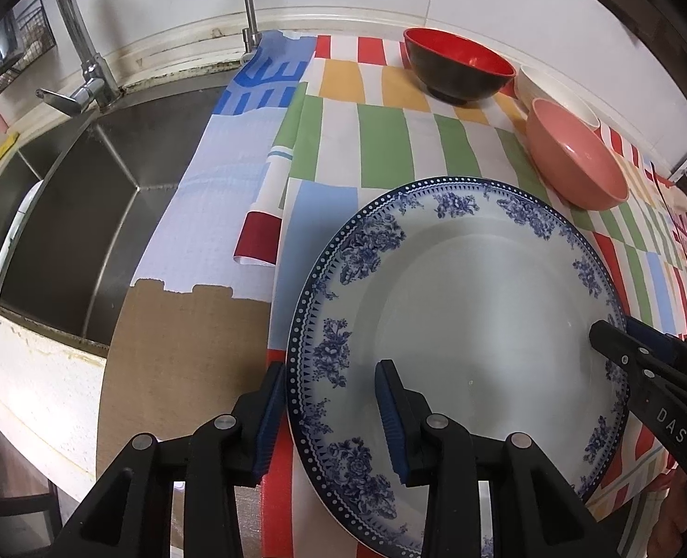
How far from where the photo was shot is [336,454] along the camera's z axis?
9.9 cm

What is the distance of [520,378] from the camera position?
12.8 cm

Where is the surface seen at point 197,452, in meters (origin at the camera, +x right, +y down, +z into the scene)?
(-0.038, 0.045, 0.057)

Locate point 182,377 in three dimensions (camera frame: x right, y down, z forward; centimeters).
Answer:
(-8.8, 5.3, 13.3)

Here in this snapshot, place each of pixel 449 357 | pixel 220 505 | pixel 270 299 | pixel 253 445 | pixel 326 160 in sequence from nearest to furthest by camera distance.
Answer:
pixel 220 505
pixel 253 445
pixel 449 357
pixel 270 299
pixel 326 160

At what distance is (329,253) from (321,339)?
1.60 inches

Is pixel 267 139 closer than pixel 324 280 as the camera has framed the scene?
No

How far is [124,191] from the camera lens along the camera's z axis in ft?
1.330

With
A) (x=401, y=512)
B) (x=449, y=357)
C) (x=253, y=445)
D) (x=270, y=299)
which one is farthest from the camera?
(x=270, y=299)

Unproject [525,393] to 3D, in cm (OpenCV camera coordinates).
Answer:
(10.0, 6.0, 12.3)

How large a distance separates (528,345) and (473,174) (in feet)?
0.455

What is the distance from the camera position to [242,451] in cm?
6.6

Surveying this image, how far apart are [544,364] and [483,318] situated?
0.164 feet

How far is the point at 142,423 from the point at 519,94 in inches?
19.64

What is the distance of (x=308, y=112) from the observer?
0.706ft

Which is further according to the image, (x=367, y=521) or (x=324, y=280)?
(x=324, y=280)

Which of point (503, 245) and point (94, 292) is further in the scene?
point (94, 292)

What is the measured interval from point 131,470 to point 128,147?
0.514 meters

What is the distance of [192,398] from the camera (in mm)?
128

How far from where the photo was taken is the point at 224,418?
7.3 centimetres

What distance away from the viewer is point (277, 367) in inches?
4.25

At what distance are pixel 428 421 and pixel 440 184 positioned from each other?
5.06 inches

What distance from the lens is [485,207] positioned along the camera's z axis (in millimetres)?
156
